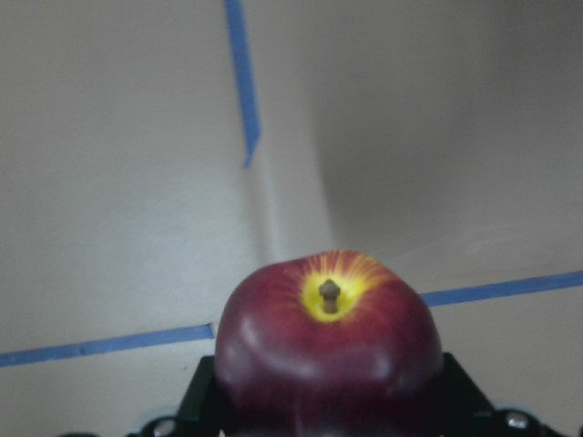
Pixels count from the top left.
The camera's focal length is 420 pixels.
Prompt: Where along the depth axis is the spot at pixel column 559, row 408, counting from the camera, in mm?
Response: Depth: 281 mm.

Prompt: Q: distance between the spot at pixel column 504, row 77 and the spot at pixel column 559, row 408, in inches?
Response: That's roughly 8.6 in.

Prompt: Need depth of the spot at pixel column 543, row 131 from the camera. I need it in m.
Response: It's 0.236 m away.

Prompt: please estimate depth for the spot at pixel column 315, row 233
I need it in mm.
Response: Maybe 255 mm.

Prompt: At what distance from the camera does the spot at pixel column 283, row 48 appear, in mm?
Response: Looks like 229 mm.

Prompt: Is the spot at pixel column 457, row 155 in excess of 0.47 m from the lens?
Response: Nope.

